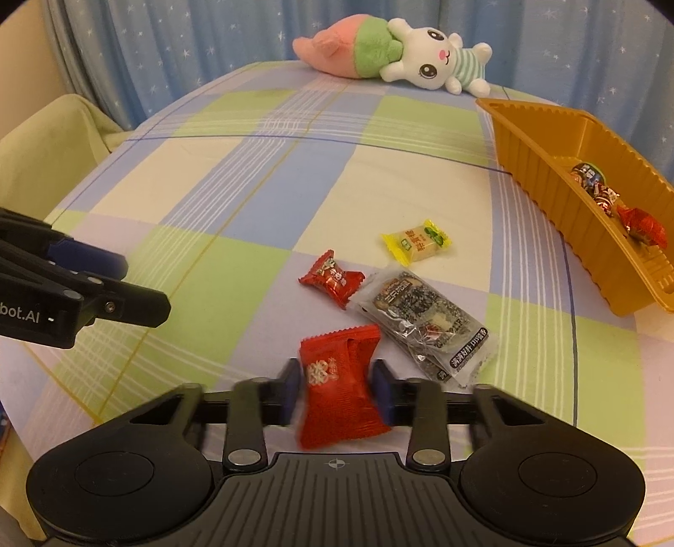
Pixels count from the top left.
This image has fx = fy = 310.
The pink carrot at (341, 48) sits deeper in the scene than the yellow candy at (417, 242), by 186 millimeters.
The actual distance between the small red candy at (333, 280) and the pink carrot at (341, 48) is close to 440 millimeters.
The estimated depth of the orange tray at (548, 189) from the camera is 219 millimeters.
